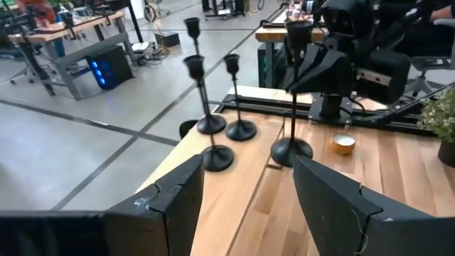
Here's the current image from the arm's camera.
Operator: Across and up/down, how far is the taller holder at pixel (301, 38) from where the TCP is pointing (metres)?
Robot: Right 0.076 m, up 0.065 m
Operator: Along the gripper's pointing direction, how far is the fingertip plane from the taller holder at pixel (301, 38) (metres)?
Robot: ~0.203 m
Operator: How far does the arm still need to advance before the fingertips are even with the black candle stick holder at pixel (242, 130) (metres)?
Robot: ~0.371 m
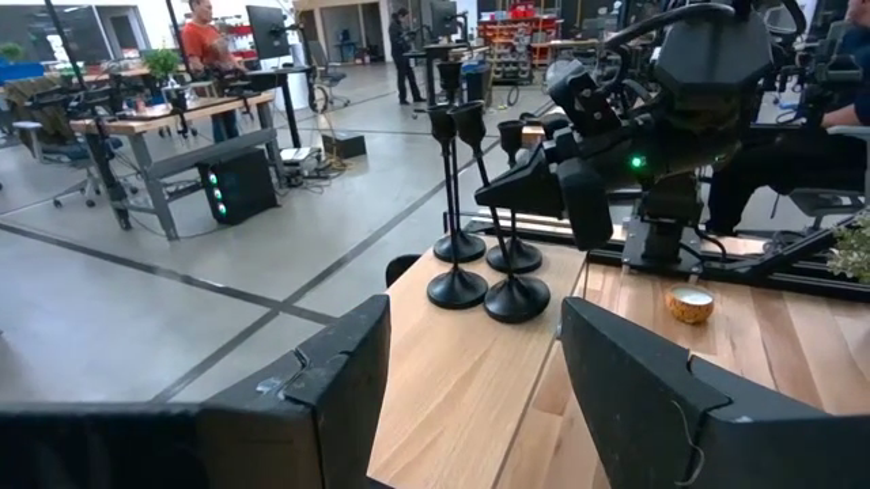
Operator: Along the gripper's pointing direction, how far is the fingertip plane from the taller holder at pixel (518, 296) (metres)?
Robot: ~0.318 m
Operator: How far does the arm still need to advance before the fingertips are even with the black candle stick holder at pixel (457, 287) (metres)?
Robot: ~0.348 m
